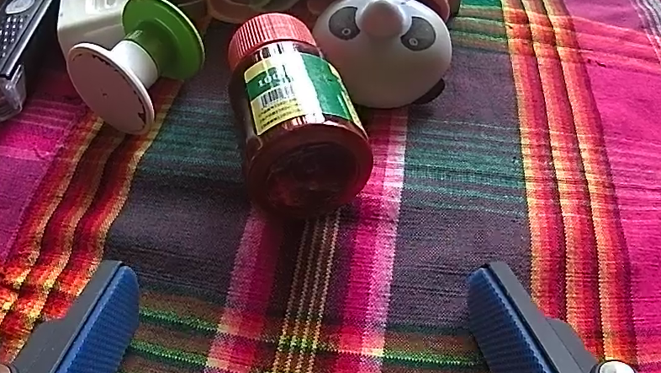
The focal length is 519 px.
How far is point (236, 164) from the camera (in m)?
0.15
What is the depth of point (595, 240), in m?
0.13
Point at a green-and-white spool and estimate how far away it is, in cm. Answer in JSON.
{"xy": [142, 66], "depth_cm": 14.9}
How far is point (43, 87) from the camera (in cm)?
17.7
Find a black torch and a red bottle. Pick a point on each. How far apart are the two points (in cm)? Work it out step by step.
Black torch: at (3, 48), depth ≈ 15.9 cm
Red bottle: at (296, 111), depth ≈ 11.8 cm
Gap in the image plane ≈ 10.6 cm
Depth gap = 15.9 - 11.8 = 4.1 cm
Distance = √(gap in the image plane² + depth gap²) = √(10.6² + 4.1²) = 11.4 cm
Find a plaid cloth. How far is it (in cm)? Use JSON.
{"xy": [638, 158], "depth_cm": 14.5}
